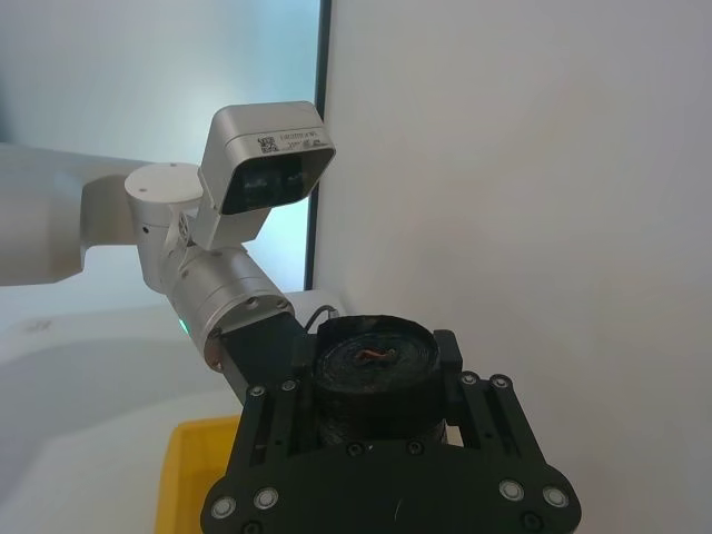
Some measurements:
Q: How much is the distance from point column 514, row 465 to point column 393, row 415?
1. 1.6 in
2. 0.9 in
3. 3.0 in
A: 1.
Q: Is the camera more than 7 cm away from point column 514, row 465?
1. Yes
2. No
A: 1.
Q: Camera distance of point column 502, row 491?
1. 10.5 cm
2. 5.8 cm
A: 1.
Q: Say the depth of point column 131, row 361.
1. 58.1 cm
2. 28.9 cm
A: 1.
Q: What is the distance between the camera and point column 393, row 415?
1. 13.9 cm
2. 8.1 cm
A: 1.
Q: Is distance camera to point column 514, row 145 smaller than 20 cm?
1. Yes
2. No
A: 2.
